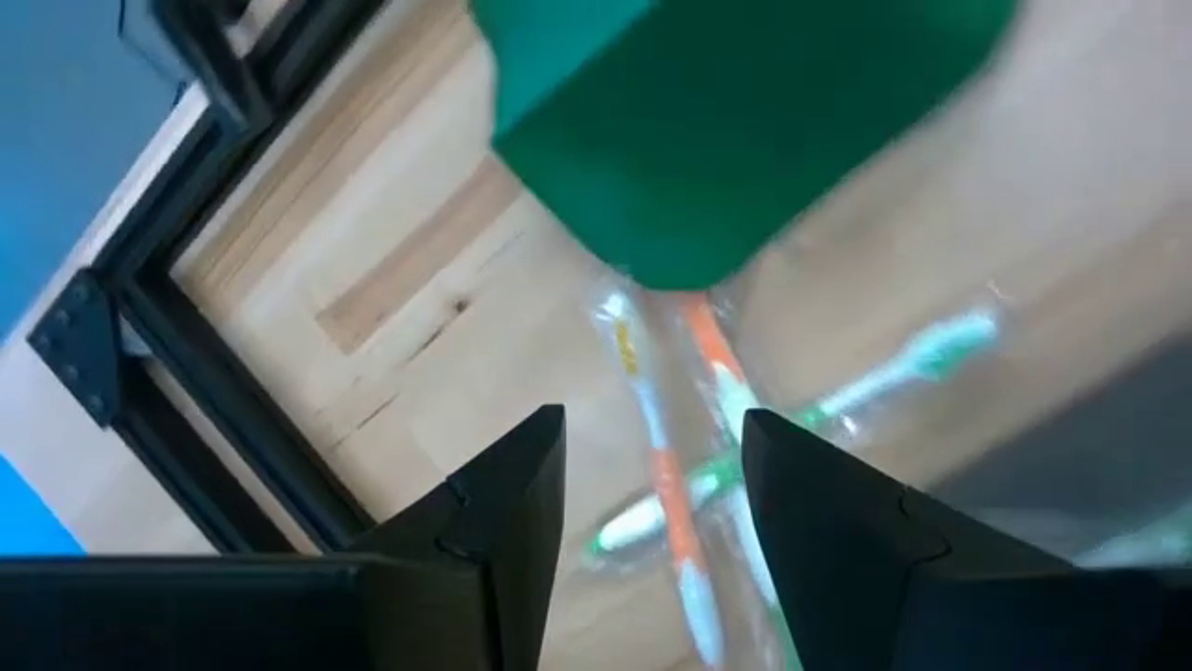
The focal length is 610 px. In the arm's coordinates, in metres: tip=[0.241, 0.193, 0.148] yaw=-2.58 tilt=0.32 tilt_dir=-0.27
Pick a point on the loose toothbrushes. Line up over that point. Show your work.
Loose toothbrushes: pixel (675, 489)
Spot straight below the gripper: (702, 349)
Gap right in the image: about -0.012 m
Gap up in the image: about -0.064 m
Image right, in the arm's axes = (cos(yaw), sin(yaw)) = (cos(-2.58), sin(-2.58)) = (-0.846, -0.533)
Image up, in the arm's axes = (-sin(yaw), cos(yaw)) = (0.533, -0.846)
Move = gap right * image right + gap up * image up = -0.012 * (-0.846, -0.533) + (-0.064) * (0.533, -0.846) = (-0.024, 0.061) m
Target = tip + move = (0.241, 0.193) + (-0.024, 0.061) = (0.217, 0.254) m
Distance to move = sqrt((-0.024)^2 + 0.061^2) = 0.066 m
Lined up already (within 0.02 m)? 0.066 >= 0.02, so no
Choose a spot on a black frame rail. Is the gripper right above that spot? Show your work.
Black frame rail: pixel (192, 362)
Spot straight below the gripper: (702, 349)
Gap right in the image: about -0.246 m
Gap up in the image: about -0.012 m
Image right, in the arm's axes = (cos(yaw), sin(yaw)) = (cos(-2.58), sin(-2.58)) = (-0.846, -0.533)
Image up, in the arm's axes = (-sin(yaw), cos(yaw)) = (0.533, -0.846)
Move = gap right * image right + gap up * image up = -0.246 * (-0.846, -0.533) + (-0.012) * (0.533, -0.846) = (0.202, 0.141) m
Target = tip + move = (0.241, 0.193) + (0.202, 0.141) = (0.443, 0.334) m
Distance to move = sqrt(0.202^2 + 0.141^2) = 0.246 m
Lined up (within 0.02 m)? 0.246 >= 0.02, so no
